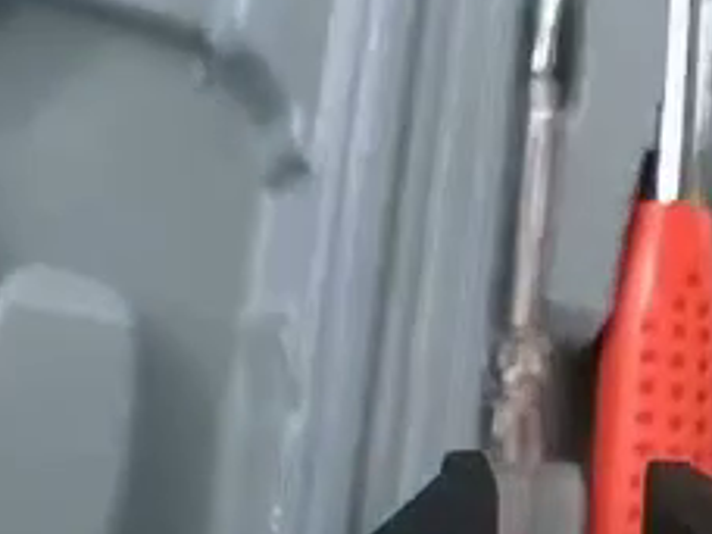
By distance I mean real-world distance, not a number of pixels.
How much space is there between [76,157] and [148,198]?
0.01m

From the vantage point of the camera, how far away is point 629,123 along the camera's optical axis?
0.16m

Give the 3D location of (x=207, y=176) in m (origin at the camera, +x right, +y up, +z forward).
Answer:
(-0.020, 0.012, 0.143)

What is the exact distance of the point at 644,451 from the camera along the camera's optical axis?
0.481 ft

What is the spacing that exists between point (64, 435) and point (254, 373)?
0.03 m

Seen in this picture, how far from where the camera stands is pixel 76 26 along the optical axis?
141mm

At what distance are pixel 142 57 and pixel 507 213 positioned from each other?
5.5 cm

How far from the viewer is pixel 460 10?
0.15 meters

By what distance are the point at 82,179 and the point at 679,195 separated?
90 mm

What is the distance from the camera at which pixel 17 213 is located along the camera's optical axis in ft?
0.43

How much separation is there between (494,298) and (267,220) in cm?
3.4

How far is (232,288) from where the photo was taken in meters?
0.14

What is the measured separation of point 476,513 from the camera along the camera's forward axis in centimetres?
8.6

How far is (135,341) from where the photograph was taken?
13.3 centimetres

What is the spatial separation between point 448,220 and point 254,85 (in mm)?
33

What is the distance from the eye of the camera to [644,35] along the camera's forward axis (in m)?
0.16

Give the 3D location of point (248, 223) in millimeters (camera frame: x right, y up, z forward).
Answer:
(-14, 6, 143)

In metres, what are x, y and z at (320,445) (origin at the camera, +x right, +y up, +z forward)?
(-0.004, -0.023, 0.132)
